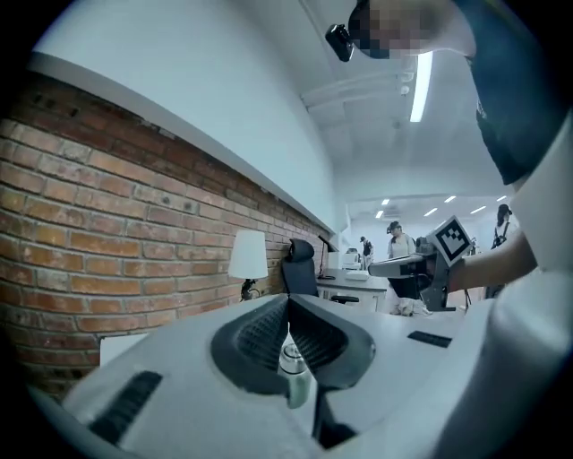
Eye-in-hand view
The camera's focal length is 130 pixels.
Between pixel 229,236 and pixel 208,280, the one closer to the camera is pixel 208,280.
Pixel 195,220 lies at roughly 0.480 m from the camera.
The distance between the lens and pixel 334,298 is 1.174 m.
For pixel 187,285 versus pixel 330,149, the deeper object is pixel 330,149.
